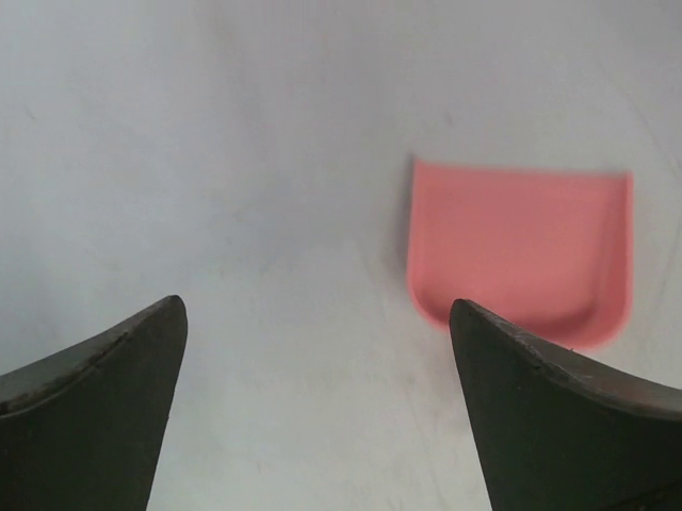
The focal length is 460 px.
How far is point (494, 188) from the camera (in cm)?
33.1
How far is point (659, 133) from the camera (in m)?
0.32
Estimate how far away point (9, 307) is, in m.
0.40
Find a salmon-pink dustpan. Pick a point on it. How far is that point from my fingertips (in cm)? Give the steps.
Where the fingertips would meet: at (316, 312), depth ≈ 14.9 cm
Salmon-pink dustpan: at (520, 234), depth ≈ 32.4 cm
Ahead = object depth - fingertip depth = 32.4 - 14.9 = 17.5 cm
Right of the fingertips ≈ 14.3 cm
Down from the fingertips ≈ -3.4 cm
Total distance = √(ahead² + right² + down²) = √(17.5² + 14.3² + (-3.4)²) = 22.9 cm
